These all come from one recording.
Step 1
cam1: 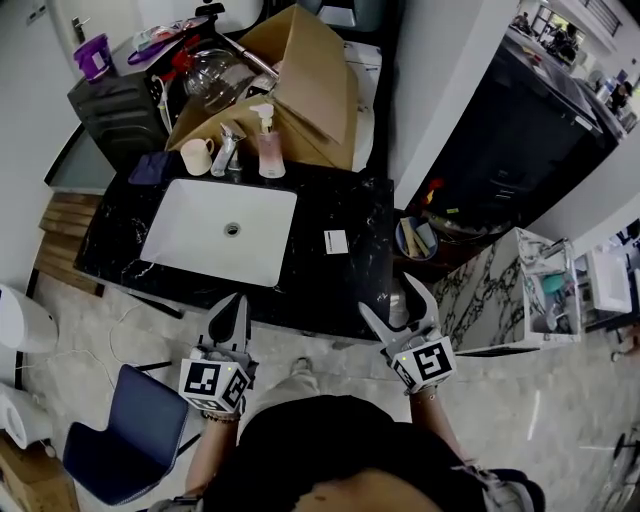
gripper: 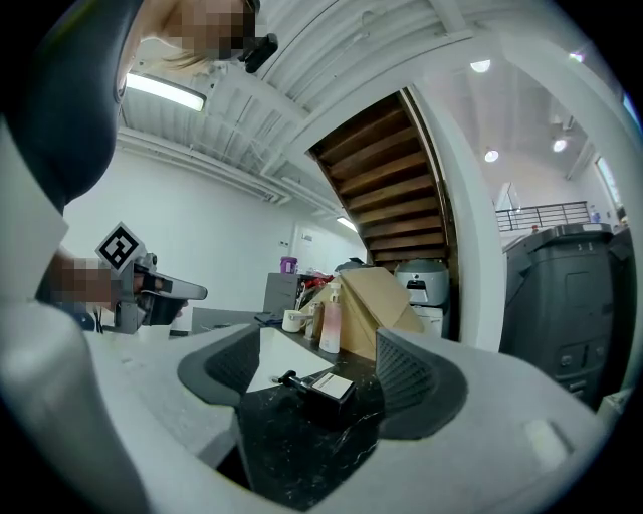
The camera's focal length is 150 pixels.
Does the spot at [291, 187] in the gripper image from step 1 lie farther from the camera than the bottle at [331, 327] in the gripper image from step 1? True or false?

True

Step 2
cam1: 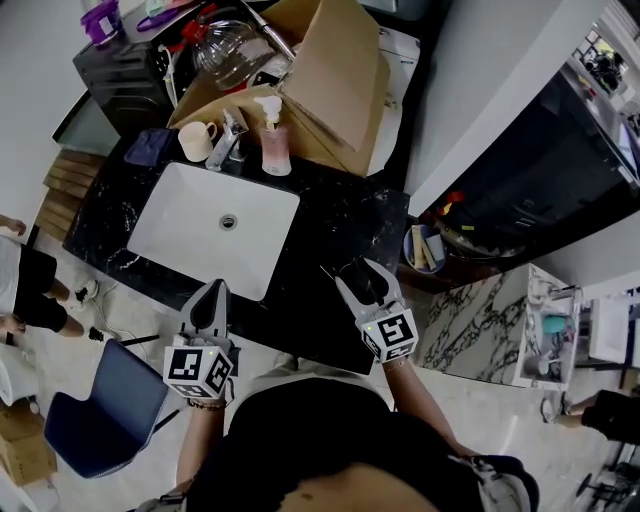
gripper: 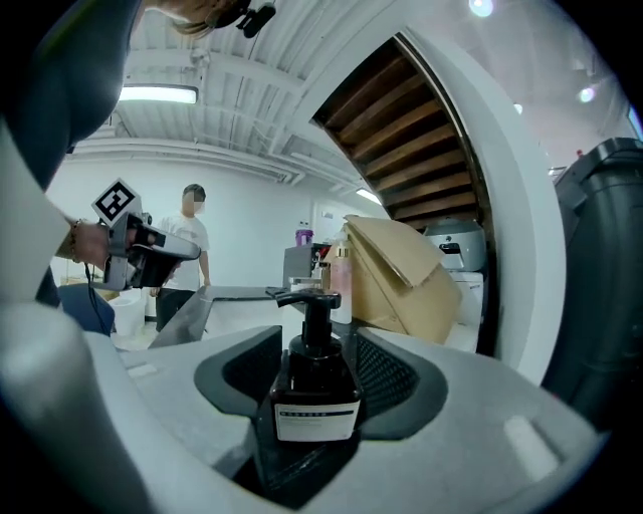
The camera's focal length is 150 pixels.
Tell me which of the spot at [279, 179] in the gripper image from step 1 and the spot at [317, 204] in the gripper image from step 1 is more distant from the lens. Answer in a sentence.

The spot at [317, 204] in the gripper image from step 1 is further away.

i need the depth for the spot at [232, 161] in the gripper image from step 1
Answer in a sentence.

The depth is 2.11 m.

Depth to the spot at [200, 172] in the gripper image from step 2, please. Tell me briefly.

Depth: 1.94 m.

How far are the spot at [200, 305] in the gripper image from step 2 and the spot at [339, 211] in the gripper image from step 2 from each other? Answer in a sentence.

It's about 3.22 m.

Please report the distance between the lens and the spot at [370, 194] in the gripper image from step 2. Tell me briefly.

Close to 3.00 m.

